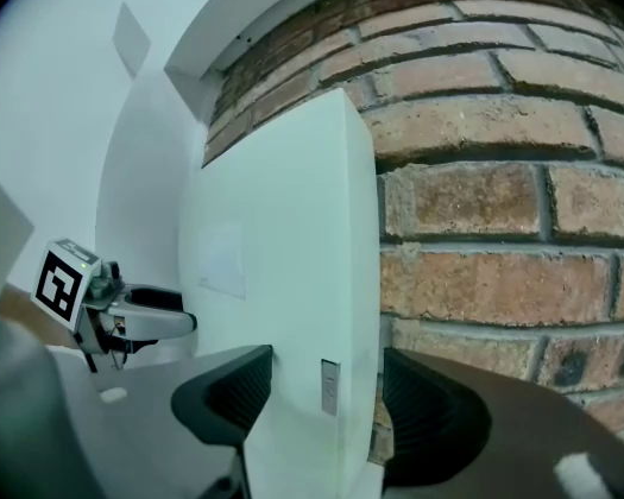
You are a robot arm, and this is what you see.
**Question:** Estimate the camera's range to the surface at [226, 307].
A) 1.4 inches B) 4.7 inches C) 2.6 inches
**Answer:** B)

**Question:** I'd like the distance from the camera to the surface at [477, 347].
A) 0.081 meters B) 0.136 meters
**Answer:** A)

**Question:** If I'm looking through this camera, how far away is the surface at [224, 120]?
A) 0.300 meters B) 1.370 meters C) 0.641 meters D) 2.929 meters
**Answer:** A)

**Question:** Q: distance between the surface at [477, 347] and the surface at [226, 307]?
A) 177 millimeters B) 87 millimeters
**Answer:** A)

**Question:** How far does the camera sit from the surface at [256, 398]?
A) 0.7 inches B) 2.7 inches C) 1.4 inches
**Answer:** B)

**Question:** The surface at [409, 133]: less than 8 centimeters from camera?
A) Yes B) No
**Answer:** B)

